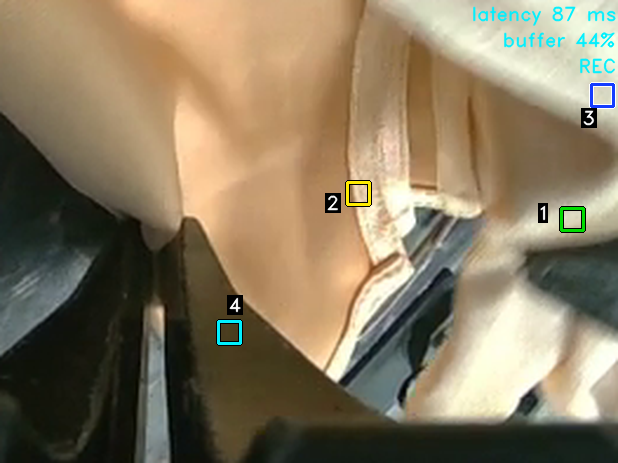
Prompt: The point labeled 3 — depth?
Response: 98 mm

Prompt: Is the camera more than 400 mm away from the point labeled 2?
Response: no

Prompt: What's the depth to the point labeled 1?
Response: 134 mm

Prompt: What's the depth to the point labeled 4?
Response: 97 mm

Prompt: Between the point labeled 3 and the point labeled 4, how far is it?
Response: 45 mm

